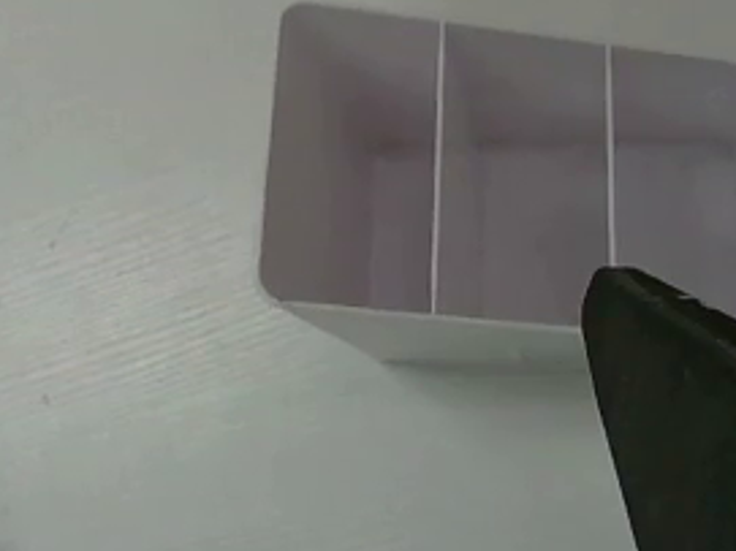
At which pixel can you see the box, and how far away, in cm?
(517,332), 32.1 cm

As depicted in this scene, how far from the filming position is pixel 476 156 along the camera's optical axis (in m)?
0.42

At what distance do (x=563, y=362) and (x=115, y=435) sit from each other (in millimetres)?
183

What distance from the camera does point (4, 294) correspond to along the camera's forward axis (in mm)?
468

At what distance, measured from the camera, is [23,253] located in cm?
46.9

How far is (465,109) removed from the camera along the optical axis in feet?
1.25

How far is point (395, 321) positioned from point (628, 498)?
18.5cm

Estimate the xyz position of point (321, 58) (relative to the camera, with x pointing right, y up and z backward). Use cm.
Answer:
(-1.5, 7.0, -34.1)

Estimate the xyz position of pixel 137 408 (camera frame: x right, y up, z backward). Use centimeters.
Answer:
(-9.5, -5.4, -44.4)

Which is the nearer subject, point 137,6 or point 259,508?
point 259,508

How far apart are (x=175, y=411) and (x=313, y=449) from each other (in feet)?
0.20

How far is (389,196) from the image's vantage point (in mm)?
436

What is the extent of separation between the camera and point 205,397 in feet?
1.44

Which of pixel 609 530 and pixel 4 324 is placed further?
pixel 4 324

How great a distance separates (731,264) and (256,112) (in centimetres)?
20.0

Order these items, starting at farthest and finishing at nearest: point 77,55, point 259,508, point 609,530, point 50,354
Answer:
point 77,55 > point 50,354 > point 259,508 > point 609,530

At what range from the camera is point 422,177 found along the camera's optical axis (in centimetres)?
43.5

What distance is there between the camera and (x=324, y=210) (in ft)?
1.18
